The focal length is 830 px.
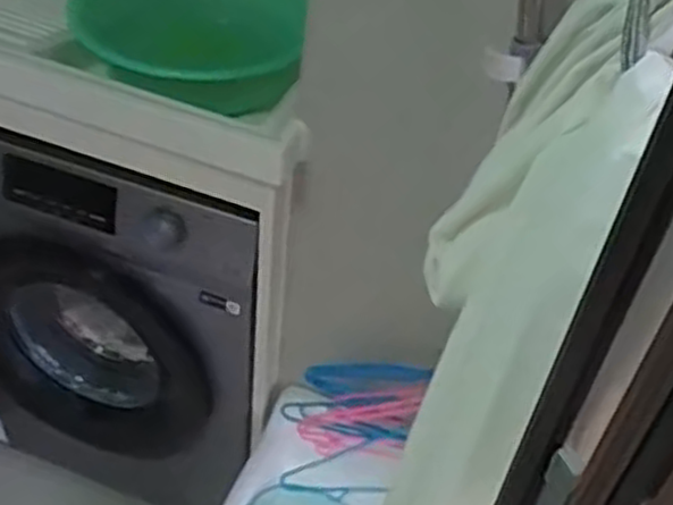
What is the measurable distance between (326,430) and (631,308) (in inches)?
32.62

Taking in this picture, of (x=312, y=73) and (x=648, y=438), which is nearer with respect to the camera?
(x=648, y=438)

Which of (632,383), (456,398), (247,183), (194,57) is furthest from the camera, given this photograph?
(194,57)

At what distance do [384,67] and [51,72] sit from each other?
431 mm

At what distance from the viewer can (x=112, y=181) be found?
3.454ft

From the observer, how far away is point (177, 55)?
47.92 inches

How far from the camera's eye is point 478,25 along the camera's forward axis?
1.078 meters

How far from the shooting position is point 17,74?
3.372 feet

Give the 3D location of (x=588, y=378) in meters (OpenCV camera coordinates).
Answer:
(0.104, 0.051, 0.348)

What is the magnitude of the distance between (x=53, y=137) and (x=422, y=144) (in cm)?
52.0

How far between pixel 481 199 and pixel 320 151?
708 mm

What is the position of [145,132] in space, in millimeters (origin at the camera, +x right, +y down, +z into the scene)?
(-232, -148, 999)

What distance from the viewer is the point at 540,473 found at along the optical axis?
402mm

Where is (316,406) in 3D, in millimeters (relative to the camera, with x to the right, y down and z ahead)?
(-27, 203, 1135)

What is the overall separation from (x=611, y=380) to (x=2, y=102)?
0.925 m

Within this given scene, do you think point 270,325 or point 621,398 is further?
point 270,325

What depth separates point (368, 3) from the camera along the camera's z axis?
39.99 inches

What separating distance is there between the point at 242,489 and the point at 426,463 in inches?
24.73

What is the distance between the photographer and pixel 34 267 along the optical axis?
47.73 inches

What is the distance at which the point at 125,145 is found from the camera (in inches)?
40.05

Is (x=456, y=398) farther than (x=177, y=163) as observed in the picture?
No

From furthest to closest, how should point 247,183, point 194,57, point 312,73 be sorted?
point 194,57, point 312,73, point 247,183

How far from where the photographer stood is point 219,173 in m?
0.985
